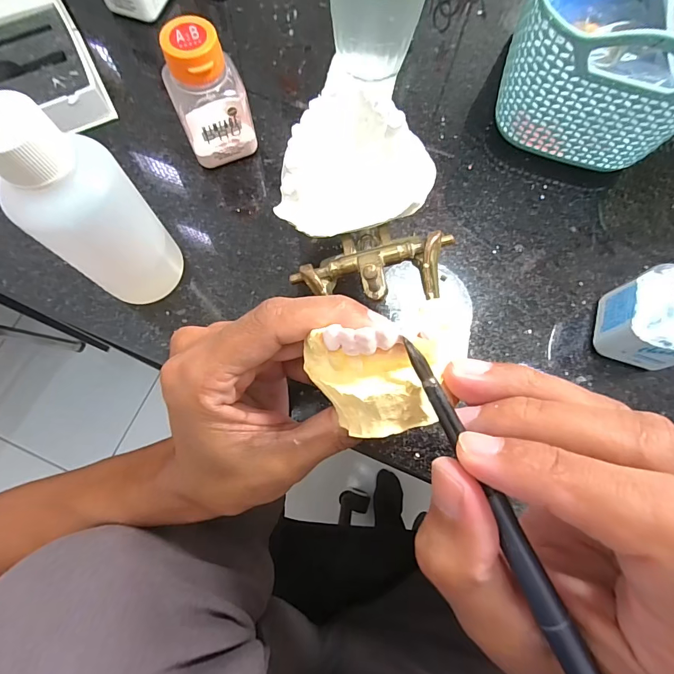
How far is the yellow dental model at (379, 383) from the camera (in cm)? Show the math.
Opposite edges: (327, 327), (381, 438)
True span ~ 3.9 cm
Span in pixels = sqrt((381 - 327)**2 + (438 - 327)**2) = 123 px
Focal length ~ 390 px
Depth = focal length * true span / span in pixels = 390 * 3.9 / 123 = 12.4 cm
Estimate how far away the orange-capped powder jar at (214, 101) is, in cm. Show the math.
Opposite edges: (175, 17), (236, 160)
True span ~ 9.3 cm
Span in pixels = sqrt((236 - 175)**2 + (160 - 17)**2) = 155 px
Depth = focal length * true span / span in pixels = 390 * 9.3 / 155 = 23.4 cm
